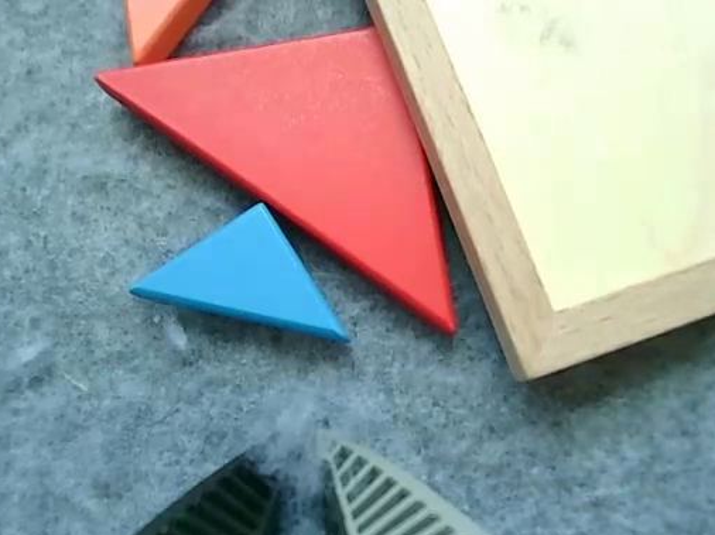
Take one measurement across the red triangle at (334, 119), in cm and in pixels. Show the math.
Real size ≈ 4.0 cm
Opposite edges: (274, 205), (383, 51)
Size in the image = √((383 - 274)² + (205 - 51)²) = 189 px
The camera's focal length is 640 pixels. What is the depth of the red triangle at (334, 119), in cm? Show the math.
Distance = focal length · real size / size in the image = 640 · 4.0 / 189 = 13.5 cm
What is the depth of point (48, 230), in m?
0.15
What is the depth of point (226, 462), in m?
0.14
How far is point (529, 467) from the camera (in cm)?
13.1
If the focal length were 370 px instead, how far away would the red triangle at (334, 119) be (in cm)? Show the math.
Distance = focal length · real size / size in the image = 370 · 4.0 / 189 = 7.8 cm
